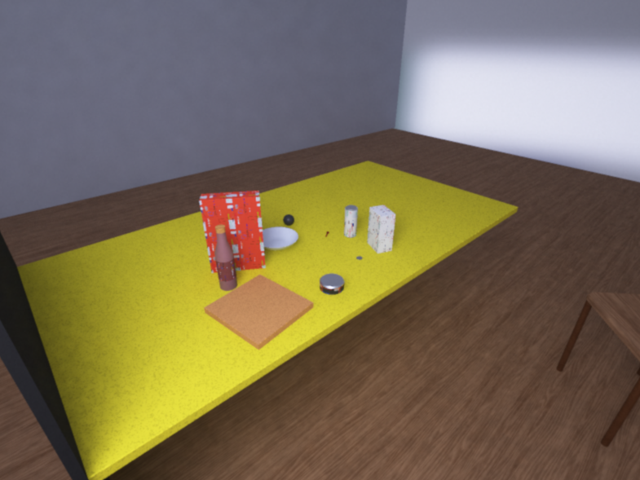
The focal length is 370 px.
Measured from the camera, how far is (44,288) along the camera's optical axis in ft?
4.208

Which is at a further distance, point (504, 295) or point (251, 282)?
point (504, 295)

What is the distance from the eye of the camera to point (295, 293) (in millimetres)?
1222

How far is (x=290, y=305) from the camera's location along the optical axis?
1.172 m

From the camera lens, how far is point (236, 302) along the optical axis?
46.54 inches

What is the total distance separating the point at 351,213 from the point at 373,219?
0.110m

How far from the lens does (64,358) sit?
1013 millimetres

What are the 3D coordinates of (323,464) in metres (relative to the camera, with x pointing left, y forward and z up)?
(-0.012, 1.439, -0.868)

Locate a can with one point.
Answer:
(350, 221)

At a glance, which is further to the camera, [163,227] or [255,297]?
[163,227]

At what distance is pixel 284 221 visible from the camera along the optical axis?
1.666 m

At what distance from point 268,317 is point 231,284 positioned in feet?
0.722

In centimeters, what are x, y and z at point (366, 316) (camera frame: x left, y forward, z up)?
(-27.2, 218.0, -44.8)

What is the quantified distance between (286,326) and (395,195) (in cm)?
114.6

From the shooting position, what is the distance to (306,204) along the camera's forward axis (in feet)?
6.213

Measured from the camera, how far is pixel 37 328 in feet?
3.649

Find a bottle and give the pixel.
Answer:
[225,261]

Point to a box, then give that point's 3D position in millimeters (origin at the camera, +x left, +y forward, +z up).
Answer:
(381, 228), at (-235, 1429, 44)

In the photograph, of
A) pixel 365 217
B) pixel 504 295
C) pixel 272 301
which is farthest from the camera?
pixel 504 295

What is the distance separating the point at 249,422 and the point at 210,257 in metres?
0.770
